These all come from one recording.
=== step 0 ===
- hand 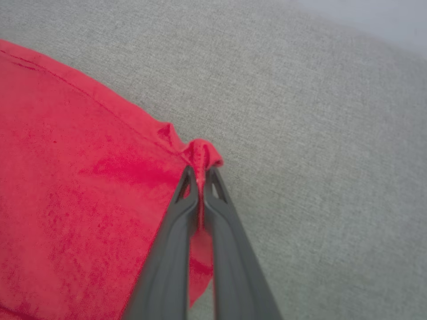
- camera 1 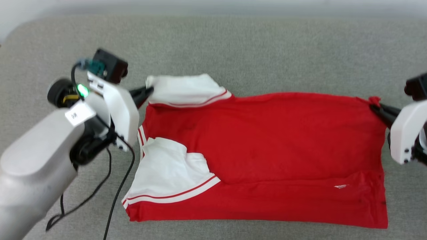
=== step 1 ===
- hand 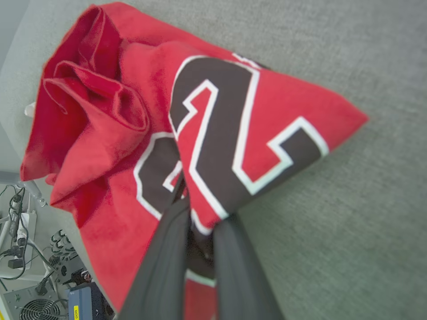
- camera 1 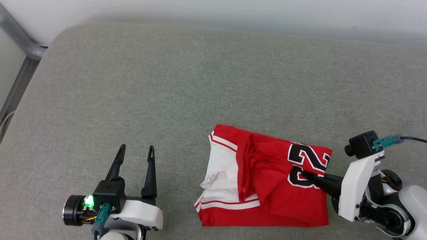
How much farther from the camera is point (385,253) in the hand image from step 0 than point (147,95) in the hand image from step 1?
23mm
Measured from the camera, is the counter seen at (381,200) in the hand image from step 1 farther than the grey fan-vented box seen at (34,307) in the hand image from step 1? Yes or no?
no
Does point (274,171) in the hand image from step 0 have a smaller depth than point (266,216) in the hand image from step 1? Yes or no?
no
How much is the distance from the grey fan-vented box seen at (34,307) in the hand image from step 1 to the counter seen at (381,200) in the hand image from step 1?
about 1004mm
